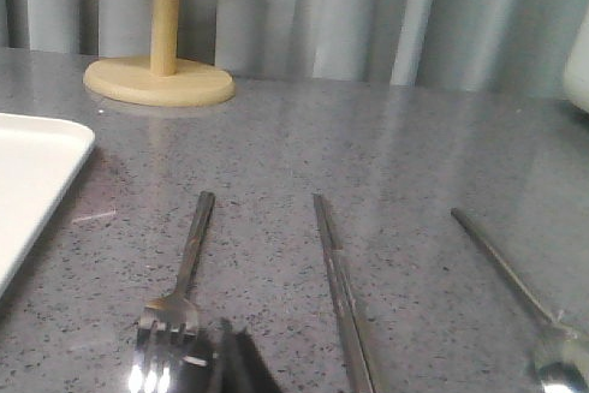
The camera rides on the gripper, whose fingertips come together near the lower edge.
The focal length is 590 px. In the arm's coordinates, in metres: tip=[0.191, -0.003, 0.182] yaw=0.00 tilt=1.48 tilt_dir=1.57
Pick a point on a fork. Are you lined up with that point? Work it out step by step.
Fork: at (182, 285)
Where the gripper would land if lowered vertically: below the image
Error right in the image: about -0.017 m
Error up in the image: about 0.145 m
Image right, in the arm's axes = (cos(yaw), sin(yaw)) = (cos(0.00), sin(0.00)) = (1.000, 0.000)
Image up, in the arm's axes = (-sin(yaw), cos(yaw)) = (0.000, 1.000)
Move = error right * image right + error up * image up = -0.017 * (1.000, 0.000) + 0.145 * (0.000, 1.000) = (-0.017, 0.145) m
Target = tip + move = (0.191, -0.003) + (-0.017, 0.145) = (0.174, 0.142) m
Distance to move = sqrt((-0.017)^2 + 0.145^2) = 0.146 m
Lined up (within 0.02 m)? 0.146 >= 0.02, so no
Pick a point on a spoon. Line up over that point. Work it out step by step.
Spoon: at (569, 371)
Where the gripper would land if lowered vertically: below the image
Error right in the image: about 0.142 m
Error up in the image: about 0.101 m
Image right, in the arm's axes = (cos(yaw), sin(yaw)) = (cos(0.00), sin(0.00)) = (1.000, 0.000)
Image up, in the arm's axes = (-sin(yaw), cos(yaw)) = (0.000, 1.000)
Move = error right * image right + error up * image up = 0.142 * (1.000, 0.000) + 0.101 * (0.000, 1.000) = (0.142, 0.101) m
Target = tip + move = (0.191, -0.003) + (0.142, 0.101) = (0.333, 0.098) m
Distance to move = sqrt(0.142^2 + 0.101^2) = 0.174 m
Lined up before moving (within 0.02 m)? 0.174 >= 0.02, so no
